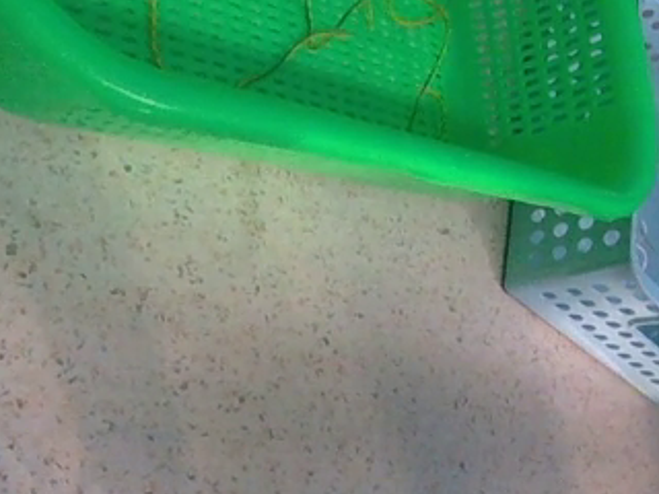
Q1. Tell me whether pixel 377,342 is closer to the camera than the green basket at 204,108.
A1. No

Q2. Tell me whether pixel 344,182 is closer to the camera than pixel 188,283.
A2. No

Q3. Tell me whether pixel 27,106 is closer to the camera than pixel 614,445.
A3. Yes

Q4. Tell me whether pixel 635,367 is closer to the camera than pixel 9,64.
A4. No

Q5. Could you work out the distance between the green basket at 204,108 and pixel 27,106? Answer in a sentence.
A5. Taking depth into account, the green basket at 204,108 and pixel 27,106 are 81 mm apart.

